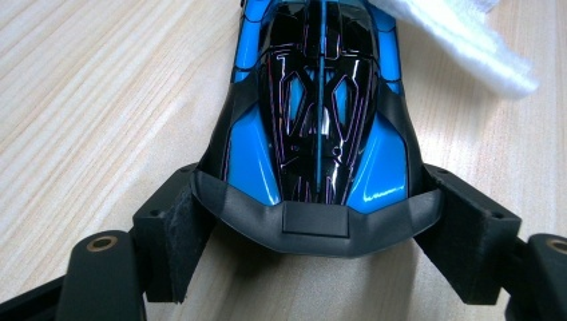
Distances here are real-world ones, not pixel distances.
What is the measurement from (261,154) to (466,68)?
0.113m

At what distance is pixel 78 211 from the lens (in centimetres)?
11.0

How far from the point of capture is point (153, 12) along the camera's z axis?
0.504 ft

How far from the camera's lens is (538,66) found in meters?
0.139

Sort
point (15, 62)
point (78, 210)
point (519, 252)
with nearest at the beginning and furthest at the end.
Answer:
1. point (519, 252)
2. point (78, 210)
3. point (15, 62)

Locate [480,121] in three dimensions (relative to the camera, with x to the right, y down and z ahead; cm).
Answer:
(8.7, -1.7, 12.7)

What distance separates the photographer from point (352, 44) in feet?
0.287

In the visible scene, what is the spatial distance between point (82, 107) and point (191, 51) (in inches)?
2.20

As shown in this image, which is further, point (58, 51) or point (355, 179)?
point (58, 51)

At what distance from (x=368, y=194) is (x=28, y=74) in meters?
0.163

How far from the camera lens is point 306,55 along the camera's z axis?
8.5cm

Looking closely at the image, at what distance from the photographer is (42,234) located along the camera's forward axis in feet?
0.349

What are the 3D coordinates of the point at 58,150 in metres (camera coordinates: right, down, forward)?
(-0.094, -0.004, 0.120)

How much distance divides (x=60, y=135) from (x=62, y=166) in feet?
0.049

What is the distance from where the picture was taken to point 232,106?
3.35 inches

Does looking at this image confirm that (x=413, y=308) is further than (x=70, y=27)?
No

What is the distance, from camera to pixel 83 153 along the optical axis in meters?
0.120

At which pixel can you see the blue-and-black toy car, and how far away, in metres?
[320, 121], 0.079 metres
